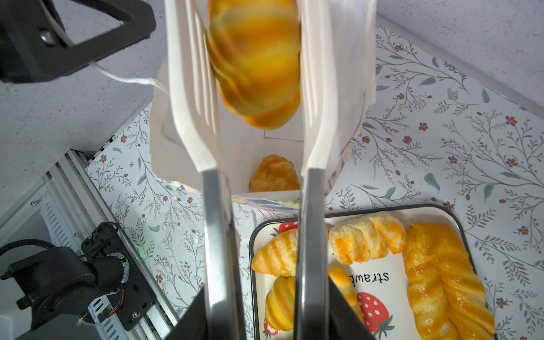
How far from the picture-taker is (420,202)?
33.8 cm

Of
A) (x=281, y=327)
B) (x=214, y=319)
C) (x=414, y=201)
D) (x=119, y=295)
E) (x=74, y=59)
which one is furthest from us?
(x=119, y=295)

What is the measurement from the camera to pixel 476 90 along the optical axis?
1.211 feet

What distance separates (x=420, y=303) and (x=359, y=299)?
84 mm

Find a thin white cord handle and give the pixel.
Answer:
[123, 78]

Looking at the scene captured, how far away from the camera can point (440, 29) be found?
398mm

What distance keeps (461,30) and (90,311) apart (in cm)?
90.5

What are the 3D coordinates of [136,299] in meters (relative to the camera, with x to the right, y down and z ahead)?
(-0.253, 0.239, 0.361)

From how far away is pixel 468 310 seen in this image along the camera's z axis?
26.4 cm

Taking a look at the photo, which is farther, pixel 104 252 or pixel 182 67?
pixel 104 252

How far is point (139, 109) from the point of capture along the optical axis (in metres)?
0.497

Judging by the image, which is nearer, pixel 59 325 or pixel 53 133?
pixel 59 325

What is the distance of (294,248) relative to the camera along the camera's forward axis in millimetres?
305

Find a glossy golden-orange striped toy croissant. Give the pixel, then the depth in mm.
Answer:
[255,64], 89 mm

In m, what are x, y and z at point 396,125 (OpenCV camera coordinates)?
(0.250, -0.073, 0.375)

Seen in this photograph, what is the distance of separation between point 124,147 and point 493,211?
0.748 m

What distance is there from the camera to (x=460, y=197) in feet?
1.089

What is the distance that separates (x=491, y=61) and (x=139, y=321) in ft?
2.720

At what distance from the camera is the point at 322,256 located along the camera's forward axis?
0.058 meters
